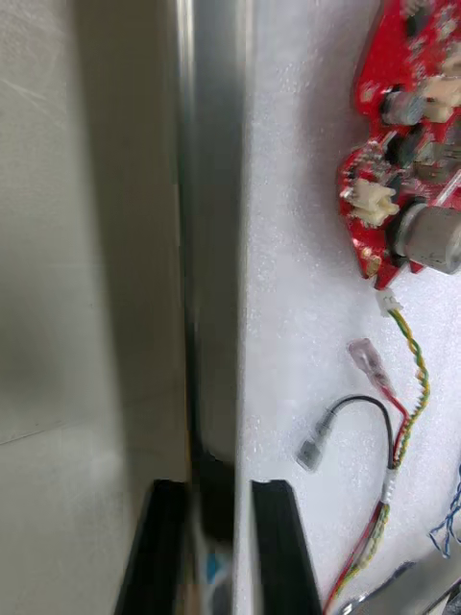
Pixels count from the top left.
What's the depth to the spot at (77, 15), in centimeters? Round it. About 7 cm.
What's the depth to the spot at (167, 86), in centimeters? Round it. About 8 cm.
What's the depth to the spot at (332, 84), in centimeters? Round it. About 10 cm.
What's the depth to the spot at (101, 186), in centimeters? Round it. About 8 cm.
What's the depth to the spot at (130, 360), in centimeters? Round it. About 10 cm.
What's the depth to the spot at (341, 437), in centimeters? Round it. About 17 cm.
